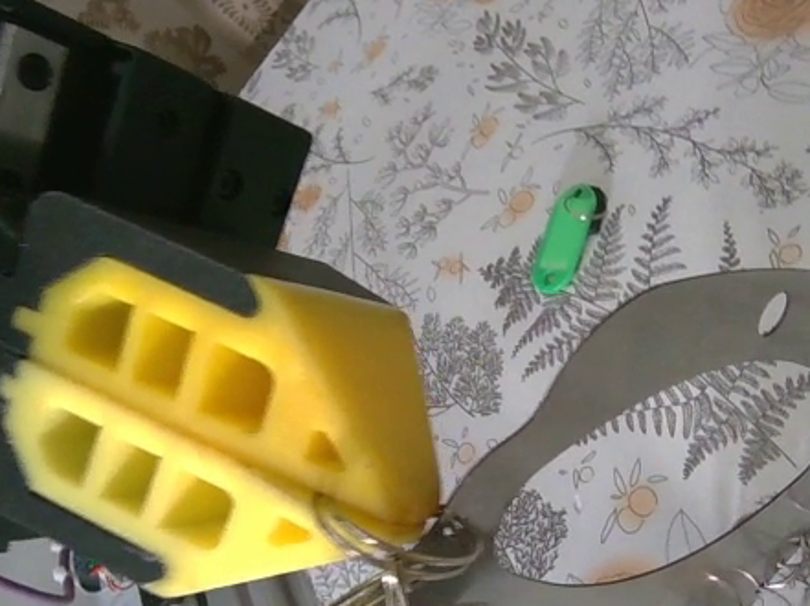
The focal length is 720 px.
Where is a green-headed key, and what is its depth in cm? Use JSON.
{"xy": [559, 241], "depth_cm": 30.6}
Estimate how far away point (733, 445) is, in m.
0.24
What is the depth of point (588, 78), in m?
0.33
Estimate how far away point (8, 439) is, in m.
0.12
